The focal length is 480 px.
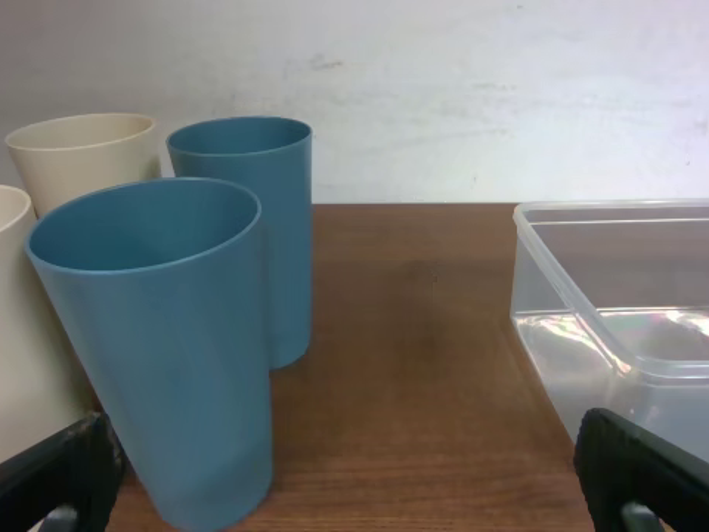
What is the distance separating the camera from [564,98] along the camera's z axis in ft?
1.871

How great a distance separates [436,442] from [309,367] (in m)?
0.110

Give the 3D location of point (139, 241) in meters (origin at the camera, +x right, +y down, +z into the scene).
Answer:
(-0.108, -0.012, 0.240)

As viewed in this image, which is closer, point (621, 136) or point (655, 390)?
point (655, 390)

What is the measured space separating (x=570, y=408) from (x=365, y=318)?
0.177 metres

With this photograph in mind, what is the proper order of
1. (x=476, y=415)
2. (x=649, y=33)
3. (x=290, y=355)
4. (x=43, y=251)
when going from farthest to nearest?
(x=649, y=33) > (x=290, y=355) > (x=476, y=415) > (x=43, y=251)

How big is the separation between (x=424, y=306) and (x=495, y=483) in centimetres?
17.7

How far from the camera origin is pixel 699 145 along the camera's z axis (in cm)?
59.8

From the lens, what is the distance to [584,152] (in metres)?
0.604

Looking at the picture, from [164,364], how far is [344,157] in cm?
46.3

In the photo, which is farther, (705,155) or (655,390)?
(705,155)

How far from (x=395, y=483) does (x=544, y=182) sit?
1.557 ft

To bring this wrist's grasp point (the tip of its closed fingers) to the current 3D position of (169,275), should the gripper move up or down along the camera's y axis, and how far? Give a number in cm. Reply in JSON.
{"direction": "up", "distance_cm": 3.1}

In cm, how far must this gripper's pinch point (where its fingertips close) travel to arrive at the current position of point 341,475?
20.8

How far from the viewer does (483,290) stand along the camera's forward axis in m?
0.450

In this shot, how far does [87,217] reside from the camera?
0.215 meters

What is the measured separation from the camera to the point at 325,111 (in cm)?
58.0

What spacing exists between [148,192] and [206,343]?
90mm

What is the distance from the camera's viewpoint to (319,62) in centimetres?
55.2

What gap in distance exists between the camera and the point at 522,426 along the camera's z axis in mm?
312

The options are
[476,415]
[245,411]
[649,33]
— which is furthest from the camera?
[649,33]

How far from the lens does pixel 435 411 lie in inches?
12.75

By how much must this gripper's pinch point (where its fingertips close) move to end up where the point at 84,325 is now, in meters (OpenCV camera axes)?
(-0.098, -0.012, 0.080)

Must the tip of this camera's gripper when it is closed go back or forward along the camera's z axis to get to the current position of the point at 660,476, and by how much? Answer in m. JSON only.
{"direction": "back", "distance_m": 0.024}

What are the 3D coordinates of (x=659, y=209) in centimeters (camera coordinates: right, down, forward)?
(23.7, -4.4, 37.1)

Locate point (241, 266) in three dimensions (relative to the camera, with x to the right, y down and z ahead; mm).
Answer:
(-44, 0, 185)

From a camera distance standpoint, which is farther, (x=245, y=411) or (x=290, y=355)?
(x=290, y=355)
